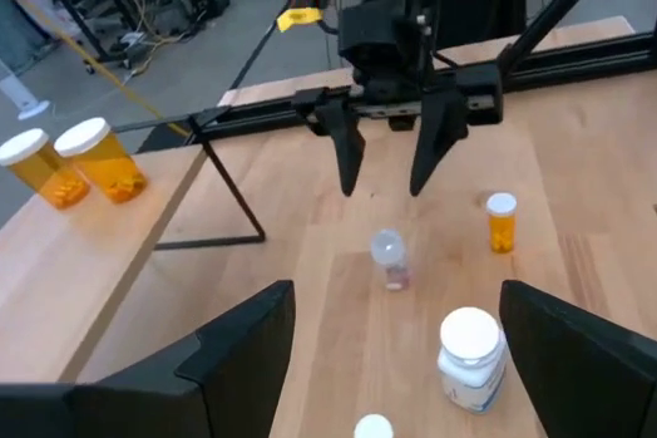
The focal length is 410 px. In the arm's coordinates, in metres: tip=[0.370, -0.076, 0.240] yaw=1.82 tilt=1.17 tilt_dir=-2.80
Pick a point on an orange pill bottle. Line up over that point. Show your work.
Orange pill bottle: at (25, 154)
Going straight down, the gripper lands: below the picture
Offset right in the picture ≈ -0.316 m
Offset up in the picture ≈ 0.234 m
Picture right, in the arm's axes = (cos(yaw), sin(yaw)) = (cos(1.82), sin(1.82)) = (-0.247, 0.969)
Picture up, in the arm's axes = (-sin(yaw), cos(yaw)) = (-0.969, -0.247)
Move = offset right × picture right + offset up × picture up = -0.316 × (-0.247, 0.969) + 0.234 × (-0.969, -0.247) = (-0.149, -0.364) m
New position = tip + move = (0.370, -0.076) + (-0.149, -0.364) = (0.221, -0.440) m
Distance to move = √((-0.149)² + (-0.364)²) = 0.393 m
Lined up before moving (within 0.02 m)? 0.393 ≥ 0.02, so no
